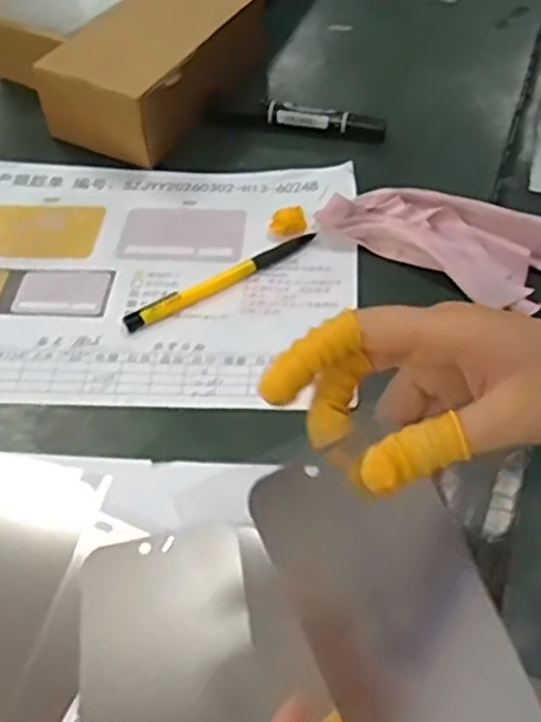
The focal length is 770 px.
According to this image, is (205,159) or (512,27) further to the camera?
(512,27)

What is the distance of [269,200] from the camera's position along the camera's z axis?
1.817 feet

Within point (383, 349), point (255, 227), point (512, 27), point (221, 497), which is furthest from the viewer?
point (512, 27)

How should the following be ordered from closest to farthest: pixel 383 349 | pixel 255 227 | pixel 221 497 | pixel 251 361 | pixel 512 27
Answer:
pixel 383 349, pixel 221 497, pixel 251 361, pixel 255 227, pixel 512 27

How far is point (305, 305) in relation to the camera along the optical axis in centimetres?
49.2

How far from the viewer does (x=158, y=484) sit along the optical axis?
42.3cm

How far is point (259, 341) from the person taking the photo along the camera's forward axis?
0.477m

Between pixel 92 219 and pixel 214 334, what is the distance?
14.3 cm

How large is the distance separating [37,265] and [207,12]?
0.835 feet

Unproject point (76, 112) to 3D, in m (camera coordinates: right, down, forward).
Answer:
(-0.145, -0.187, 0.571)

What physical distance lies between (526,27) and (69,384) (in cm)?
54.6

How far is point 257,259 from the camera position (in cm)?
51.8

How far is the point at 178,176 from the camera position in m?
0.574

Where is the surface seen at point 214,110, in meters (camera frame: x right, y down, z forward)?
(-0.045, -0.199, 0.597)

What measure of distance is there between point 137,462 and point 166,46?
0.336m

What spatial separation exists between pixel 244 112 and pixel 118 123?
0.104 meters

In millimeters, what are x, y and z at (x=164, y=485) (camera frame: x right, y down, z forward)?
(-55, 64, 422)

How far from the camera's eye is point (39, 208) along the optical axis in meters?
0.557

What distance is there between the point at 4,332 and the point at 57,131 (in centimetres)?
19.2

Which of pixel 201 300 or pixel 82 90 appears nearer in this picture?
pixel 201 300

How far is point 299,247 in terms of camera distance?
0.527m

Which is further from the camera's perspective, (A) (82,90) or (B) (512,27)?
(B) (512,27)

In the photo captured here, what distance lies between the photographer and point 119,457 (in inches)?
17.06
